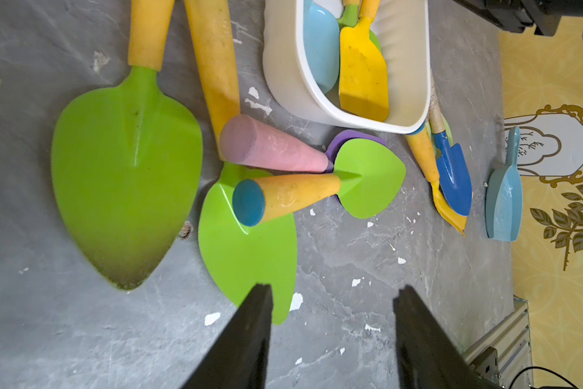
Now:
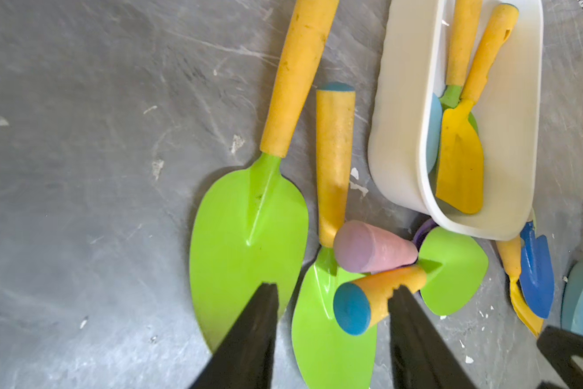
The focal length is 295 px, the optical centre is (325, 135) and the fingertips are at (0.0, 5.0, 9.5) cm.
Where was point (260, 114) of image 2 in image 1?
[124, 29]
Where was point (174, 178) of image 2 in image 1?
[20, 98]
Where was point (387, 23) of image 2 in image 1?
out of view
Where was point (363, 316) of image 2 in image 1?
[258, 204]
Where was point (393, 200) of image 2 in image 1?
[299, 115]
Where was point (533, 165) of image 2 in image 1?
[428, 70]
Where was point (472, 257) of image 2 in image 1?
[388, 165]
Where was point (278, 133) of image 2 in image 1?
[144, 42]
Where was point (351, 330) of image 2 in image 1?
[249, 221]
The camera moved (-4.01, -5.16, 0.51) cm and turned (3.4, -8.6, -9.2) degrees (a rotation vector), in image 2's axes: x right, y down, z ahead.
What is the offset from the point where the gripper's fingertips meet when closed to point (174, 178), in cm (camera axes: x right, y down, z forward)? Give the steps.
Same point in image 1: (20, 98)
Lens distortion: small
With the camera's turn undone = (20, 98) rotated by (-3.4, 8.6, 9.2) degrees = (109, 81)
Shift in y = 81 − 178 = -97 px
Pixels from centre = 81 − 135 = -54 px
Depth = (focal length × move down − pixels from centre × move ahead) / shift = (295 × (-5.16) − (-54) × 0.51) / (-97) = (-1522.2 − (-27.54)) / (-97) = -1494.66 / (-97) = 15.4 cm
Right of the camera = (x − centre x) × depth / focal length = (174 − 325) × 15.4 / 295 = -7.9 cm
Down from the camera = (y − centre y) × depth / focal length = (178 − 135) × 15.4 / 295 = 2.2 cm
From the fingertips = (right, down, depth) − fingertips = (-7.9, 2.2, 15.4) − (0.0, 5.0, 9.5) = (-7.9, -2.8, 5.9) cm
Would closing now pinch that exact spot? no
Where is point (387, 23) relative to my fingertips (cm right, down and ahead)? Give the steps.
Same point in image 1: out of view, so can't triangulate
Depth ≈ 25.1 cm
Right of the camera ≈ 5.3 cm
Down from the camera ≈ -8.9 cm
From the fingertips = (right, down, depth) − fingertips = (5.3, -8.9, 25.1) − (0.0, 5.0, 9.5) = (5.3, -13.9, 15.6) cm
Would closing now pinch that exact spot? no
